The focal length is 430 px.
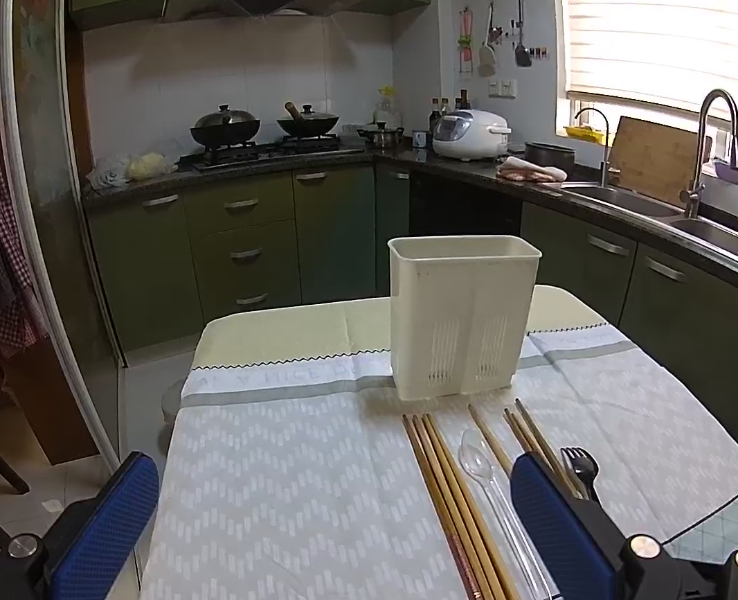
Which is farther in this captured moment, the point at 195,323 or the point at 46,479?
the point at 195,323

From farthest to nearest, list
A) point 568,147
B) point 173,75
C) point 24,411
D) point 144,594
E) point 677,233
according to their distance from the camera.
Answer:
point 173,75 > point 568,147 > point 24,411 > point 677,233 > point 144,594

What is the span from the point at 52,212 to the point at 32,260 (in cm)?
35.0

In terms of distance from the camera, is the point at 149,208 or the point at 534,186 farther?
the point at 149,208

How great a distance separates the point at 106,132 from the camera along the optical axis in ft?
5.570

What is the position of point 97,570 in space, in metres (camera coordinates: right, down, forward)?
(-0.057, 0.057, 0.063)

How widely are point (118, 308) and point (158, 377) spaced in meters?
0.346

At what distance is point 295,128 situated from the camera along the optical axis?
189.2 centimetres

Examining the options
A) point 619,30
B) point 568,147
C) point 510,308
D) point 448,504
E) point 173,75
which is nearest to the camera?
point 448,504

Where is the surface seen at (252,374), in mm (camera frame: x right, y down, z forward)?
(-136, 86, 479)

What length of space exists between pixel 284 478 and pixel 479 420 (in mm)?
198

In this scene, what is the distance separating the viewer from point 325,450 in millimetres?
371

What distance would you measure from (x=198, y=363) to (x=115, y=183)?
1465 mm

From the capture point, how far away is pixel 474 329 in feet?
1.331

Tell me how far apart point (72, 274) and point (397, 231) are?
132.6 cm

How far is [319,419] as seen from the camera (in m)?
0.410

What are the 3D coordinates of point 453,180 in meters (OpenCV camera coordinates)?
(0.303, -0.425, 1.452)

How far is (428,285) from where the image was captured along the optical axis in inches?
14.76

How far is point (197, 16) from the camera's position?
1657mm

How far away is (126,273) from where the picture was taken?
1543 mm

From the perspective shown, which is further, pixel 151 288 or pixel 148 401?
pixel 151 288

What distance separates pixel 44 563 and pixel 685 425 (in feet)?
1.795

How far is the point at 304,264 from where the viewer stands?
1.931m
